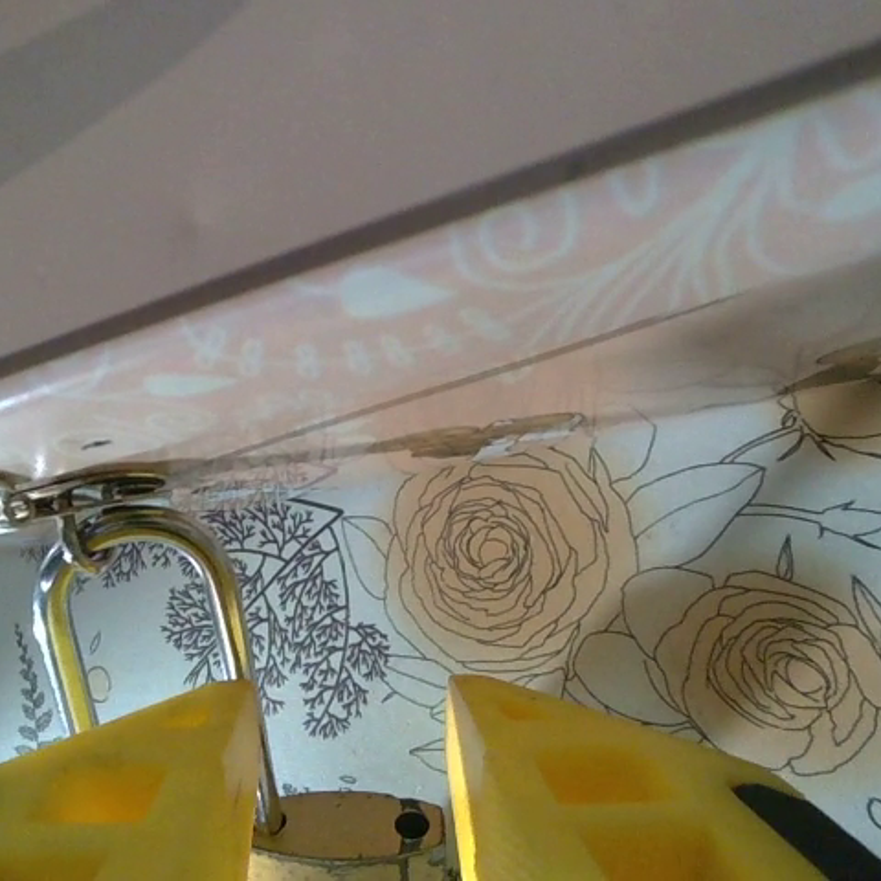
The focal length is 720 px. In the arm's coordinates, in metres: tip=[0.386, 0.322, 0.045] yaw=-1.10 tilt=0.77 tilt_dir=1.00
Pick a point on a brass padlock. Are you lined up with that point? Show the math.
Brass padlock: pixel (311, 836)
Spot straight below the gripper: (422, 682)
Gap right in the picture ≈ -0.019 m
Gap up in the picture ≈ -0.025 m
Picture right, in the arm's axes = (cos(yaw), sin(yaw)) = (cos(-1.10), sin(-1.10)) = (0.454, -0.891)
Picture up, in the arm's axes = (-sin(yaw), cos(yaw)) = (0.891, 0.454)
Move = gap right × picture right + gap up × picture up = -0.019 × (0.454, -0.891) + (-0.025) × (0.891, 0.454) = (-0.031, 0.006) m
Target = tip + move = (0.386, 0.322) + (-0.031, 0.006) = (0.355, 0.328) m
Distance to move = √((-0.031)² + 0.006²) = 0.032 m
Lined up (within 0.02 m)? 0.032 ≥ 0.02, so no
